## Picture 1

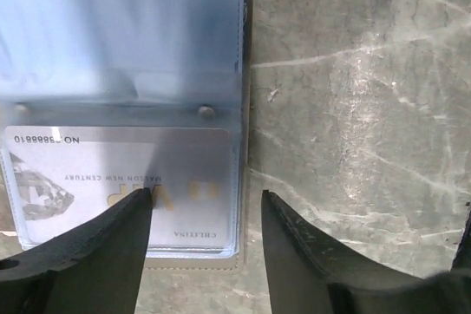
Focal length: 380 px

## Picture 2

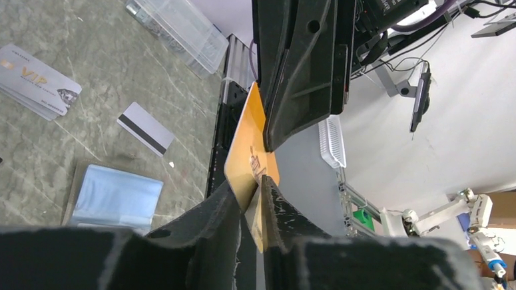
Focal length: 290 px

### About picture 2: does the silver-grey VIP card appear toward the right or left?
Left.

